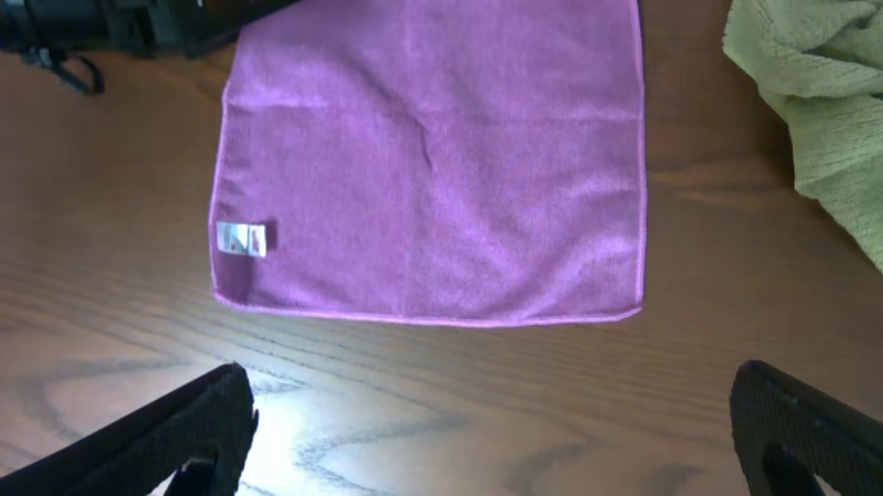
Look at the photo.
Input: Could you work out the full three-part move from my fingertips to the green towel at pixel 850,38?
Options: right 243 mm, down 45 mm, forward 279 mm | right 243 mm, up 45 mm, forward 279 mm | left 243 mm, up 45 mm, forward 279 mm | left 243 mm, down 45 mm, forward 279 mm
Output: right 243 mm, up 45 mm, forward 279 mm
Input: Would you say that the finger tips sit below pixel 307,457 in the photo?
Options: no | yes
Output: no
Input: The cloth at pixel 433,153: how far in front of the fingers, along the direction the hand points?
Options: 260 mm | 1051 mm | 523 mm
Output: 260 mm
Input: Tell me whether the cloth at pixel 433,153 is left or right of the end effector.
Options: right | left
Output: left
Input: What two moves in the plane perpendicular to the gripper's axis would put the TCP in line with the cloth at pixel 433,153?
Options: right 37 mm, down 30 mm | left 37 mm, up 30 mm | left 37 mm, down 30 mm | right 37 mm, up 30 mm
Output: left 37 mm, down 30 mm
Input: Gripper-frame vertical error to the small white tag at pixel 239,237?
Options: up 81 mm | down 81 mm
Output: down 81 mm
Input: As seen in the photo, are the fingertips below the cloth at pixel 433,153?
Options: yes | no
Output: yes
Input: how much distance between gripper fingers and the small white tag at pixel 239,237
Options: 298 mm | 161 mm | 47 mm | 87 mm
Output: 298 mm
